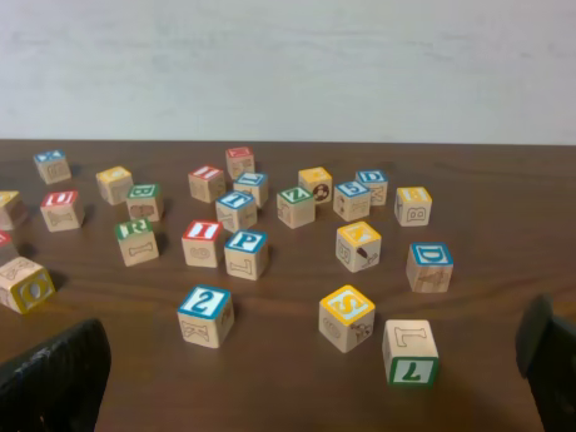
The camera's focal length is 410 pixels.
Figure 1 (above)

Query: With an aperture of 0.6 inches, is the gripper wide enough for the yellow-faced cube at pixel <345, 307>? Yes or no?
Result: No.
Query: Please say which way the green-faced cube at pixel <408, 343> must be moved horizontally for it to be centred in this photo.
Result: left
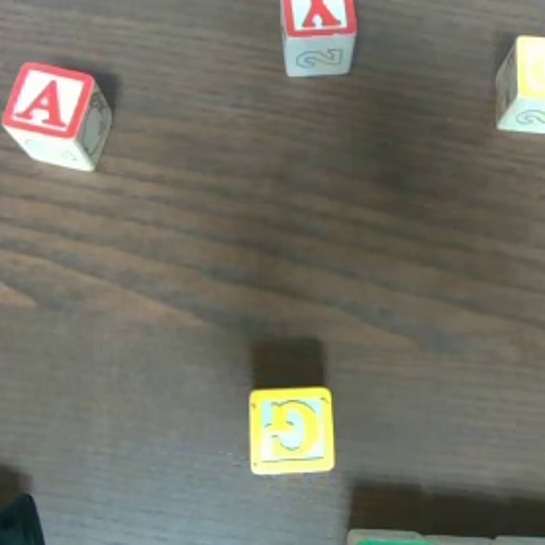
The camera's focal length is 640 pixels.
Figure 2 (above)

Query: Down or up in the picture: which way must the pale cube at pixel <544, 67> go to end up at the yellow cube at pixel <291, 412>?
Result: down
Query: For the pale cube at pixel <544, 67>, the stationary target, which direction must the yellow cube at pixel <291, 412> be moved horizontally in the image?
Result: right
